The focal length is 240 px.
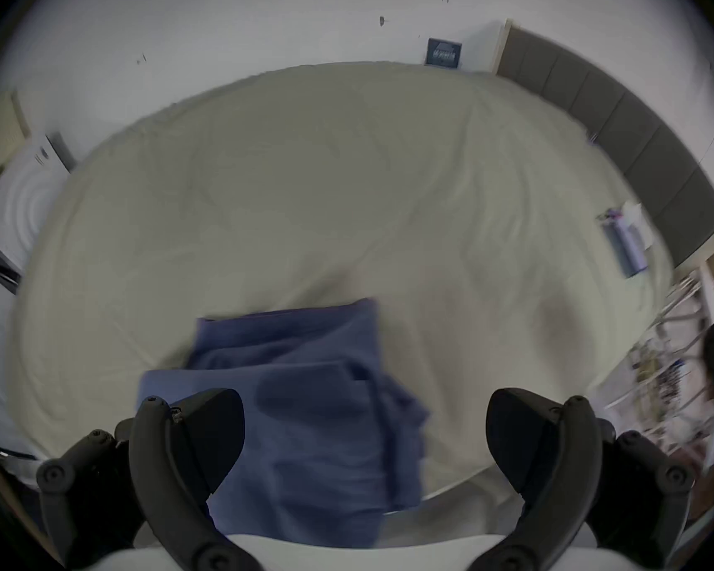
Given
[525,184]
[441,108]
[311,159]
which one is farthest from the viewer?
[441,108]

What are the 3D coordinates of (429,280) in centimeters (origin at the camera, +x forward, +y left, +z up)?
(24.0, -7.6, 0.5)

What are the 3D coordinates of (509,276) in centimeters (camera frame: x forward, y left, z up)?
(26.4, -19.5, 1.0)

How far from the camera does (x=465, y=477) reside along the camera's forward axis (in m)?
0.188

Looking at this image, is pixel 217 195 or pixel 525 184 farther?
pixel 525 184

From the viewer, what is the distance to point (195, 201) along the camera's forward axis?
0.234 metres

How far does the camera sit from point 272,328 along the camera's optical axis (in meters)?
0.197

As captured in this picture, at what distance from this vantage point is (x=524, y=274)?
0.890 ft

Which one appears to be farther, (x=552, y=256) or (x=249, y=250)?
(x=552, y=256)

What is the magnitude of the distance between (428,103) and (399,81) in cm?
17.9

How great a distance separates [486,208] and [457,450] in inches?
12.66

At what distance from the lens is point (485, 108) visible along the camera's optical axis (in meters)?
0.530

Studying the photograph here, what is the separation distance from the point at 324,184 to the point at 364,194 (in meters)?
0.050

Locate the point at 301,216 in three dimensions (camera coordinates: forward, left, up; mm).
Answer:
(245, 60, 74)

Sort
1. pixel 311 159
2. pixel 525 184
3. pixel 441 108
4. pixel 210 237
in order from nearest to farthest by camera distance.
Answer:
1. pixel 210 237
2. pixel 311 159
3. pixel 525 184
4. pixel 441 108

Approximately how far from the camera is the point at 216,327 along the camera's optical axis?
0.188 m

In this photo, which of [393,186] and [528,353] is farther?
[393,186]

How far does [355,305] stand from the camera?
0.707 feet

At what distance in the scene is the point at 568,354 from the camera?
9.11 inches

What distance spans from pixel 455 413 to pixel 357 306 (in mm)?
146

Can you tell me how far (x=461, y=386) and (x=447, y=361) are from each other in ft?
0.103

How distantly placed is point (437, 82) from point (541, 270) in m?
0.746

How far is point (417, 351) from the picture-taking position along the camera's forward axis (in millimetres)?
211
